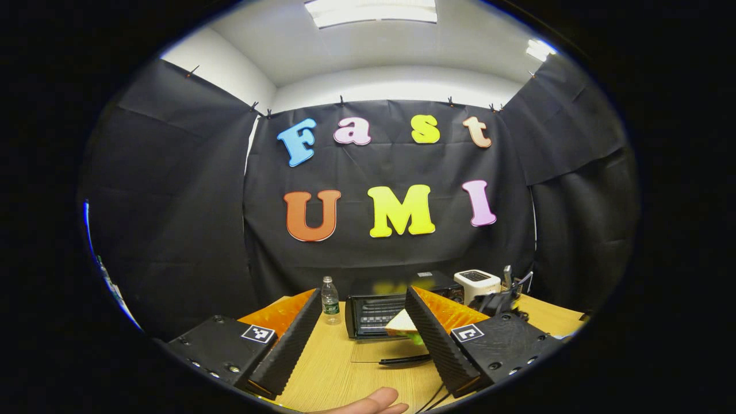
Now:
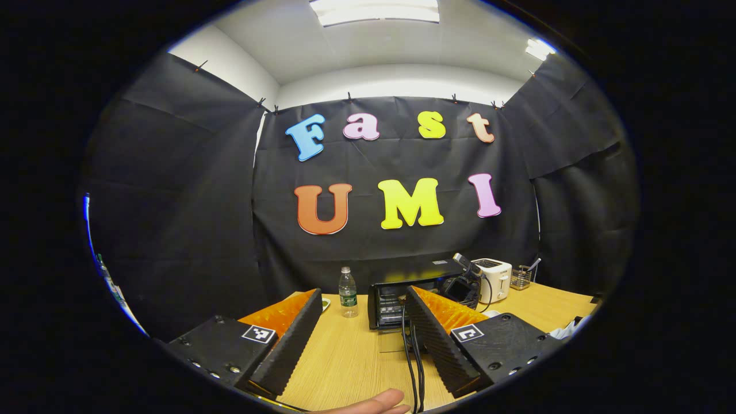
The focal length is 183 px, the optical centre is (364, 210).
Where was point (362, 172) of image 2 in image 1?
[352, 178]
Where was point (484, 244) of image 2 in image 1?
[476, 254]
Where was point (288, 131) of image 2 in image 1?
[280, 136]
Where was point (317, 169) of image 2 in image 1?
[307, 175]
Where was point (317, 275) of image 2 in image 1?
[305, 282]
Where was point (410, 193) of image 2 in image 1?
[401, 200]
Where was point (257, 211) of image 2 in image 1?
[248, 217]
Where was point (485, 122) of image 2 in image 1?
[482, 125]
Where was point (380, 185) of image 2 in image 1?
[370, 192]
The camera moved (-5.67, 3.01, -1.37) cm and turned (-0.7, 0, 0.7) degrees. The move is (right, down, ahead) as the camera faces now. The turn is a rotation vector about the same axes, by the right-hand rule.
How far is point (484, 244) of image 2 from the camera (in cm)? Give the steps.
In image 1: (476, 254)
Lens distortion: too large to triangulate
Depth ≈ 82.6 cm
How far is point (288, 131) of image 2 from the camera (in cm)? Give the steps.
In image 1: (280, 136)
Lens distortion: too large to triangulate
Depth ≈ 97.9 cm
